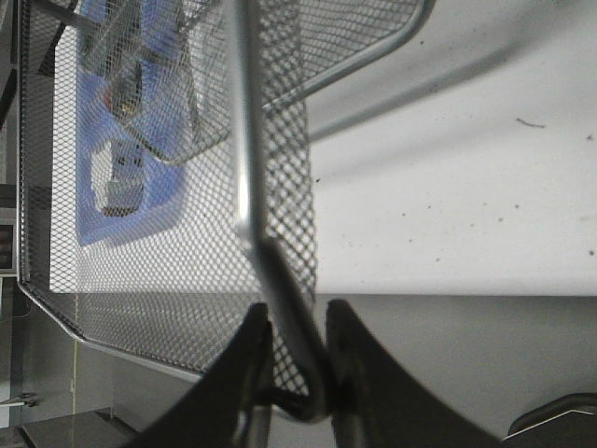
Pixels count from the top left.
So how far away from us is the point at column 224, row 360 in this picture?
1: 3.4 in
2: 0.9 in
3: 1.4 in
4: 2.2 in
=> 1
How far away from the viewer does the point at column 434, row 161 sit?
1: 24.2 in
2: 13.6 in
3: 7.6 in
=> 3
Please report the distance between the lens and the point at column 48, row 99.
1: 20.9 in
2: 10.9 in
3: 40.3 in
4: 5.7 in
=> 2
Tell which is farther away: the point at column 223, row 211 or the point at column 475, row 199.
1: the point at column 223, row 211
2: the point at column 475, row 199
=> 1
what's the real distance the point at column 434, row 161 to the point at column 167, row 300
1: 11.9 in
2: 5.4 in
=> 2
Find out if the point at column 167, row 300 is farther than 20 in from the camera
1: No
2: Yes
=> 1
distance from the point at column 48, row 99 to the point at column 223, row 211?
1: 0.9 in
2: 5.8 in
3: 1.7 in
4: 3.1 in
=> 2
